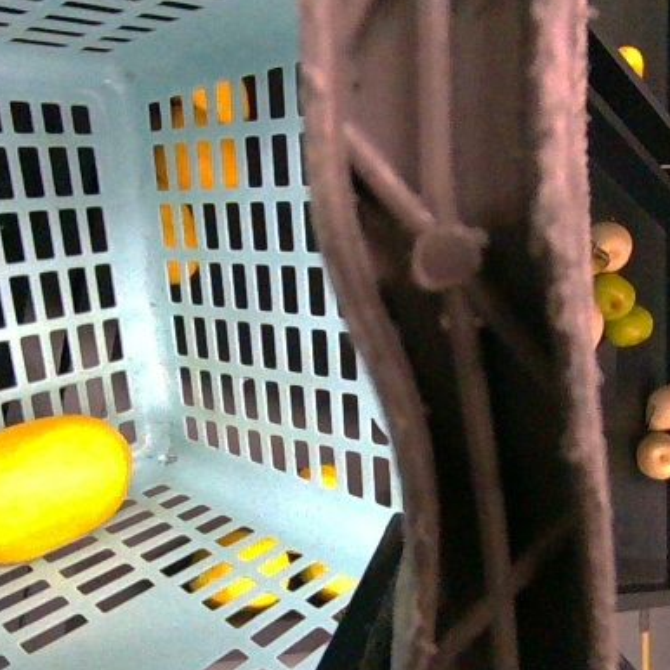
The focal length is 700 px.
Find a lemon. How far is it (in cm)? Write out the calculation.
Pixel: (33, 488)
Edges: (4, 429), (59, 547)
Size in the image = sqrt((59 - 4)**2 + (547 - 429)**2) = 130 px
Physical size ~ 5.5 cm
Depth = focal length * physical size / size in the image = 700 * 5.5 / 130 = 29.6 cm
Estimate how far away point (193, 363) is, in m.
0.350
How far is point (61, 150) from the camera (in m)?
0.307
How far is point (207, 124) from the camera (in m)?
0.300
